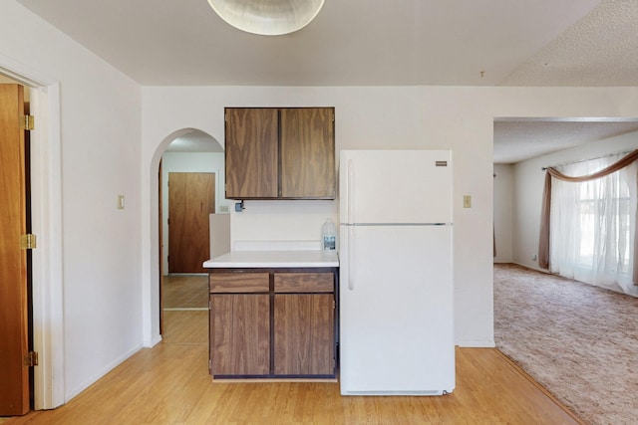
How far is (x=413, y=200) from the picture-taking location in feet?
6.36

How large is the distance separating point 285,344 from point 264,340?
15 centimetres

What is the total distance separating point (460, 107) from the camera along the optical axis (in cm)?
277

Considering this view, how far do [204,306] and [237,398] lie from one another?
6.95 feet

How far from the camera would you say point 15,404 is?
5.95 ft

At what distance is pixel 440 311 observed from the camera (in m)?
1.96

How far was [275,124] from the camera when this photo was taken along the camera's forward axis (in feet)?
7.95

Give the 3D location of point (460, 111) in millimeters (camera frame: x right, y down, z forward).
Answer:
(1291, -922, 2766)

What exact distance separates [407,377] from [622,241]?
469 centimetres

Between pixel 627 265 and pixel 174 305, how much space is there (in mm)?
6447

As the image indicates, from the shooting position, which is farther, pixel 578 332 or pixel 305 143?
pixel 578 332

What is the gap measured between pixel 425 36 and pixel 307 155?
1.14 meters

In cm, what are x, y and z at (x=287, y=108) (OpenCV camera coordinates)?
(-25, -84, 243)

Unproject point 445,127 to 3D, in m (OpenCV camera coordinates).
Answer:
(1.15, -0.77, 2.76)

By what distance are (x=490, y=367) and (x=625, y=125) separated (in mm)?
4094

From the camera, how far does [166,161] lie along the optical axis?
574 centimetres

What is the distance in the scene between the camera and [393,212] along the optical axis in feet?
6.36

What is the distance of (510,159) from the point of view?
6598 millimetres

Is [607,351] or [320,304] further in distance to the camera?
[607,351]

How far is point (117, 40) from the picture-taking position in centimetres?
204

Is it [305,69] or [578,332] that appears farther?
[578,332]
